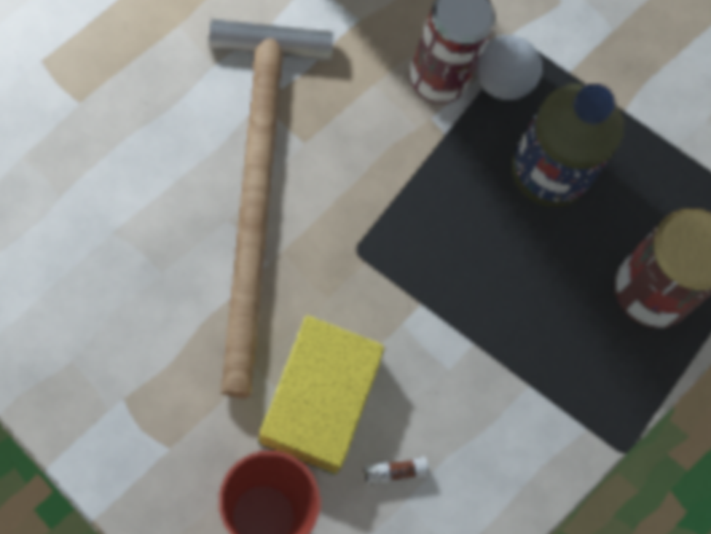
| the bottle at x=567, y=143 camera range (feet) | 4.1 |
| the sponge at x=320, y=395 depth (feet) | 4.1 |
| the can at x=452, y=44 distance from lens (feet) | 4.2 |
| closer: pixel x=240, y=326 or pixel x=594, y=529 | pixel x=240, y=326 |
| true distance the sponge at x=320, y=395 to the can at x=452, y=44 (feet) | 1.0 |
